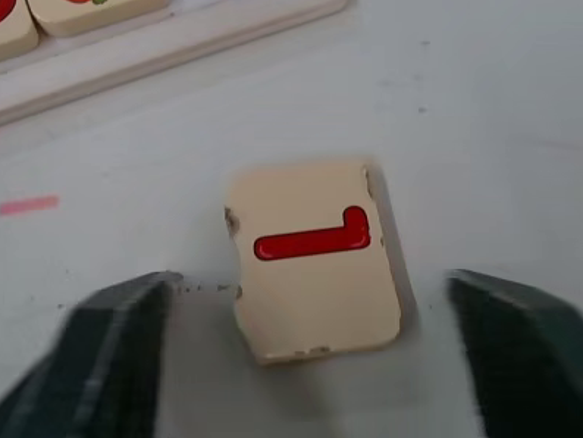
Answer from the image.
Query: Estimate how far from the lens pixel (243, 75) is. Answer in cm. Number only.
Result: 12.2
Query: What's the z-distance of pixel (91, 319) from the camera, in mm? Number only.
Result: 84
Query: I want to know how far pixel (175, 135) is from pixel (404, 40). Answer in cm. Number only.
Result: 5.3
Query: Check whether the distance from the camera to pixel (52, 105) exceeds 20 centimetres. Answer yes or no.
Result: no
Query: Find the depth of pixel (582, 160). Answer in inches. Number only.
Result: 4.6
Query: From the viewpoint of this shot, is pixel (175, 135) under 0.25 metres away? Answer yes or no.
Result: yes
